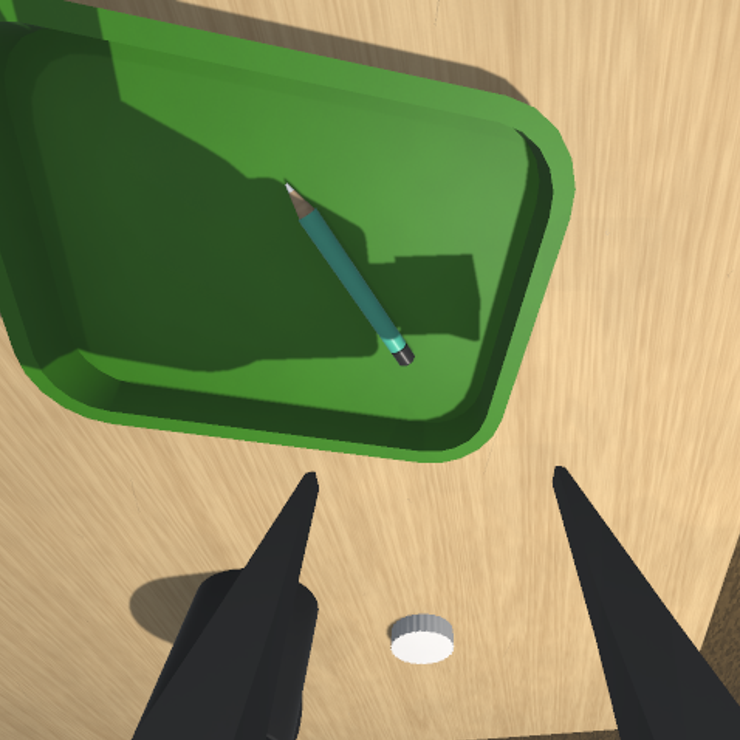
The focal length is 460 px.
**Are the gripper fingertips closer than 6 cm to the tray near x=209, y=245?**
no

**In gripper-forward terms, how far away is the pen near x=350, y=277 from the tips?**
7.1 cm

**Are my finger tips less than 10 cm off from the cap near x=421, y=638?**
no

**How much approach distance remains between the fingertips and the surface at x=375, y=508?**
7.5 cm

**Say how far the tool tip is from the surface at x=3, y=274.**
17.7 cm

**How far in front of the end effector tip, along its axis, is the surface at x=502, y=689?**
6.4 cm

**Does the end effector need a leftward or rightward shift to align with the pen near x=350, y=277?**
left

